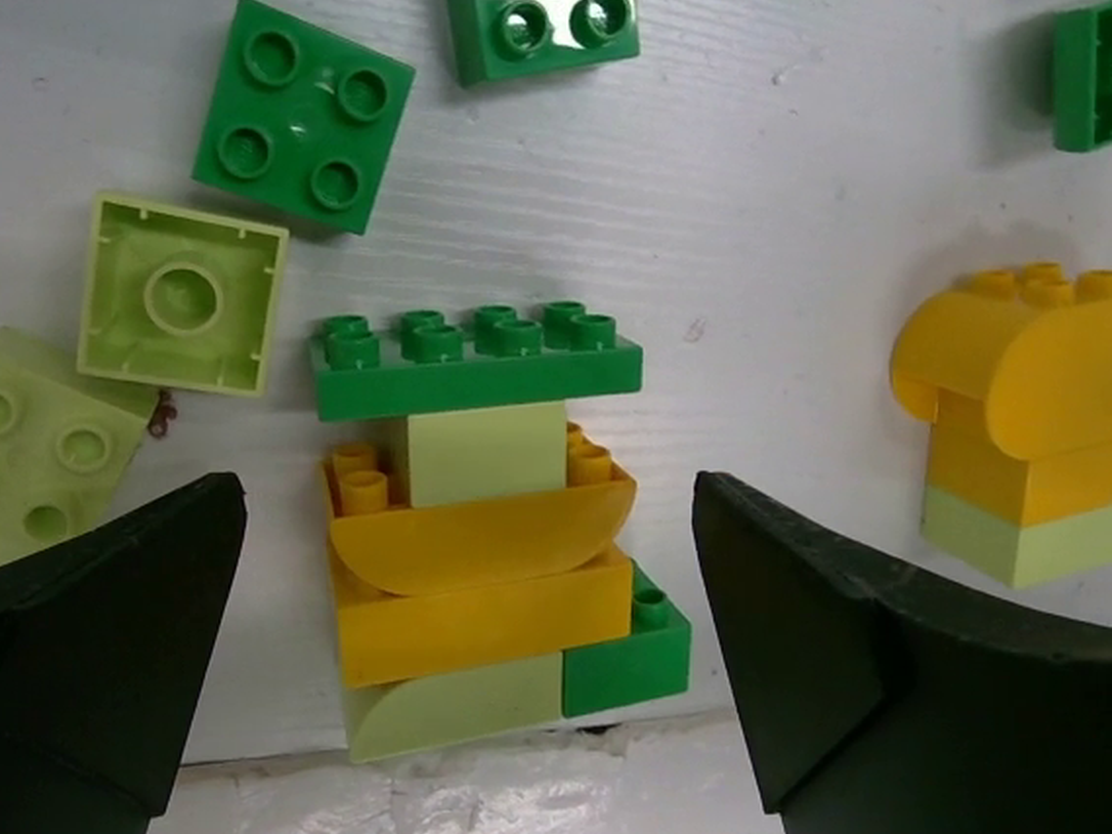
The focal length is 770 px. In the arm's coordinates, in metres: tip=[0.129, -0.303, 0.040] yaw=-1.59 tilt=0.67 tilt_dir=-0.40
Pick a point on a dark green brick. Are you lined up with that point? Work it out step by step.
Dark green brick: pixel (305, 110)
Spot straight below the gripper: (462, 488)
Offset right in the image ≈ -0.024 m
Offset up in the image ≈ 0.070 m
Image right, in the arm's axes = (cos(yaw), sin(yaw)) = (cos(-1.59), sin(-1.59)) = (-0.019, -1.000)
Image up, in the arm's axes = (-sin(yaw), cos(yaw)) = (1.000, -0.019)
Move = offset right · image right + offset up · image up = -0.024 · (-0.019, -1.000) + 0.070 · (1.000, -0.019) = (0.070, 0.023) m
Target = tip + move = (0.129, -0.303) + (0.070, 0.023) = (0.199, -0.280) m
Distance to move = √(0.070² + 0.023²) = 0.074 m
Lined up (within 0.02 m)? 0.074 ≥ 0.02, so no
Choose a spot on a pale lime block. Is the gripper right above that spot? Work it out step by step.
Pale lime block: pixel (432, 711)
Spot straight below the gripper: (462, 488)
Offset right in the image ≈ -0.007 m
Offset up in the image ≈ -0.051 m
Image right, in the arm's axes = (cos(yaw), sin(yaw)) = (cos(-1.59), sin(-1.59)) = (-0.019, -1.000)
Image up, in the arm's axes = (-sin(yaw), cos(yaw)) = (1.000, -0.019)
Move = offset right · image right + offset up · image up = -0.007 · (-0.019, -1.000) + (-0.051) · (1.000, -0.019) = (-0.051, 0.008) m
Target = tip + move = (0.129, -0.303) + (-0.051, 0.008) = (0.078, -0.295) m
Distance to move = √((-0.051)² + 0.008²) = 0.052 m
Lined up (within 0.02 m)? 0.052 ≥ 0.02, so no
